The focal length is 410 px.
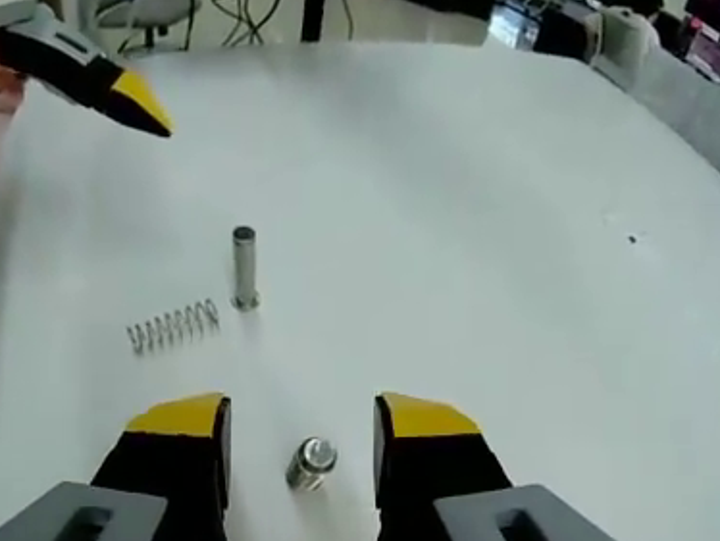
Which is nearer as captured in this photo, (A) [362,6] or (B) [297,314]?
(B) [297,314]

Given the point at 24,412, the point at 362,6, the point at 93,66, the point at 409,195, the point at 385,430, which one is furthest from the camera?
the point at 362,6

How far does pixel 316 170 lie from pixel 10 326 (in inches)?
10.45

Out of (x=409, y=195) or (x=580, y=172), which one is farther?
(x=580, y=172)

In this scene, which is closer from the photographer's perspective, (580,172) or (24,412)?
(24,412)

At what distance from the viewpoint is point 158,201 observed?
277mm

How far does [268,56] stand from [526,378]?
0.495 metres

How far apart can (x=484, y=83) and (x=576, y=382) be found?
1.580 ft

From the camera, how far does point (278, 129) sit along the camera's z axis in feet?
1.209

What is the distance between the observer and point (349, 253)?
0.281 m

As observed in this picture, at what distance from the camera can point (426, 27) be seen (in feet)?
11.112

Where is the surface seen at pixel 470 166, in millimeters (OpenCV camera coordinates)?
(113, -100, 390)

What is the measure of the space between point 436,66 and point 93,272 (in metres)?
0.560

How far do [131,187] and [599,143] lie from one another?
2.011 feet

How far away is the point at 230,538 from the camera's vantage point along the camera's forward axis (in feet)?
0.497

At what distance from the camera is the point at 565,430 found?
0.221 metres

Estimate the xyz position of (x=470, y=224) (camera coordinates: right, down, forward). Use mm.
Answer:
(93, -36, 329)

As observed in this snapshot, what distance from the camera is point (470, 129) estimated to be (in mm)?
446

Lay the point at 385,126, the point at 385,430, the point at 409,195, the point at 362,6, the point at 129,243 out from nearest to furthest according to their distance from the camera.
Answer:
the point at 385,430
the point at 129,243
the point at 409,195
the point at 385,126
the point at 362,6

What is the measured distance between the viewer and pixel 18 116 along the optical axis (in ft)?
1.038

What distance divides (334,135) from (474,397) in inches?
10.68

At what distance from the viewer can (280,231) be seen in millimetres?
282

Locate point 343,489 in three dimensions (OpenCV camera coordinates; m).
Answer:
(-0.004, 0.108, 0.180)
